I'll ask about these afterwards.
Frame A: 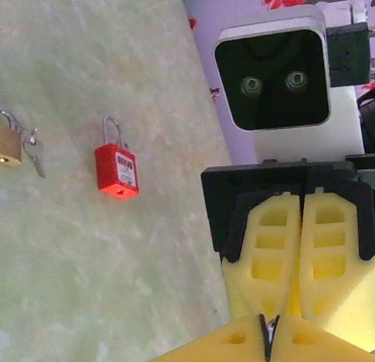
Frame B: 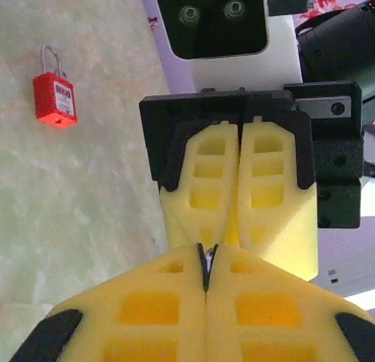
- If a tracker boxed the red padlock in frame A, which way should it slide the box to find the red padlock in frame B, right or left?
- left
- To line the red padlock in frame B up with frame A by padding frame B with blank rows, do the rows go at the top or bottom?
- top
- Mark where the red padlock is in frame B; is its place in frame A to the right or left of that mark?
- right
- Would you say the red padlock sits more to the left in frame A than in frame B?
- no
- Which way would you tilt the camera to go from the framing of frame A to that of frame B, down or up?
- down
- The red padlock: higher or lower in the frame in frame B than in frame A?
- higher
